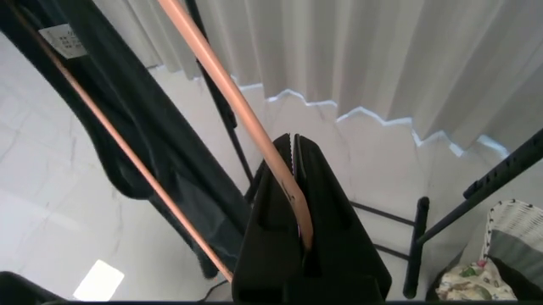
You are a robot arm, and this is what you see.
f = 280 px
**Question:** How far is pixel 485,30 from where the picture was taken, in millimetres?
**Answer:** 834 millimetres

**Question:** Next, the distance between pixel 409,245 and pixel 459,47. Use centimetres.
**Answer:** 75.3 centimetres

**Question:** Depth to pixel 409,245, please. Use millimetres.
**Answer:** 1078 millimetres

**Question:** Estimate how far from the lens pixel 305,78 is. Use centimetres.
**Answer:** 137.1 centimetres

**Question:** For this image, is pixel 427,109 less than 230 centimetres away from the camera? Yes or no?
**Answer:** yes

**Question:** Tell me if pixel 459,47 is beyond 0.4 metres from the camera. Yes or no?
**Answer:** yes

